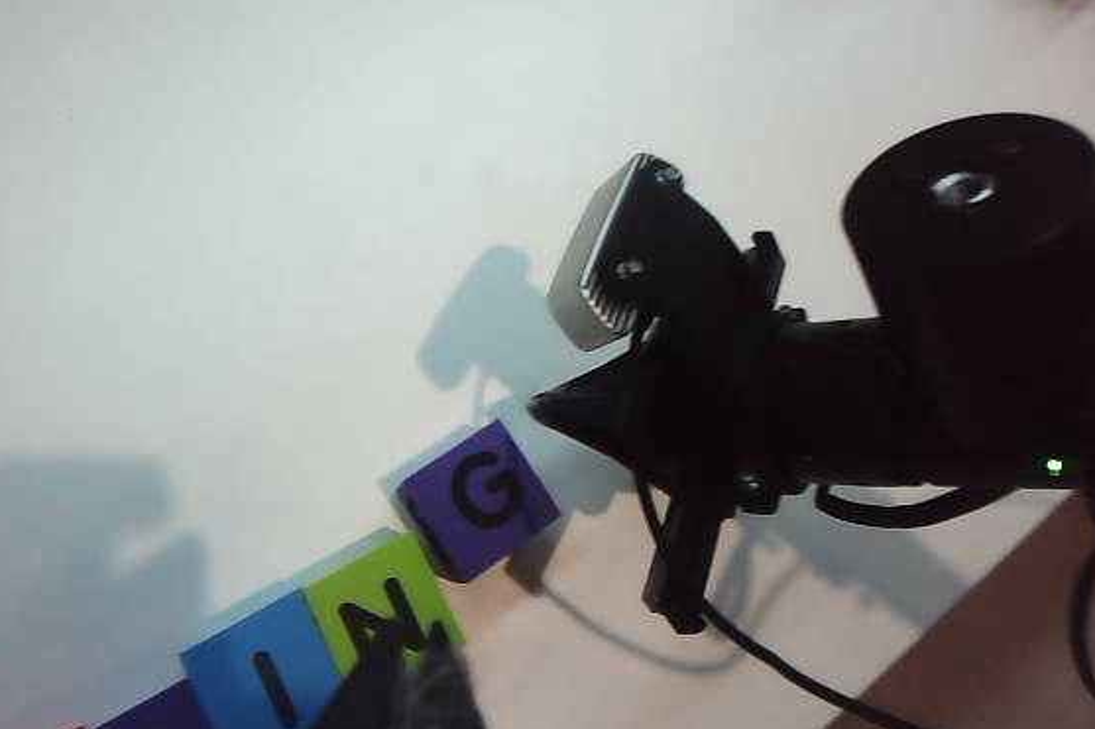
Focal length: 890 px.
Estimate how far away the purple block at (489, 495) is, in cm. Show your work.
Physical size ≈ 5.3 cm
Edges: (426, 537), (530, 468)
Size in pixels = √((530 − 426)² + (537 − 468)²) = 125 px
Distance = focal length × physical size / size in pixels = 890 × 5.3 / 125 = 37.7 cm
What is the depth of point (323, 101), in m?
0.475
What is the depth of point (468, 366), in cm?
44.7
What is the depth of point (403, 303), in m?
0.451
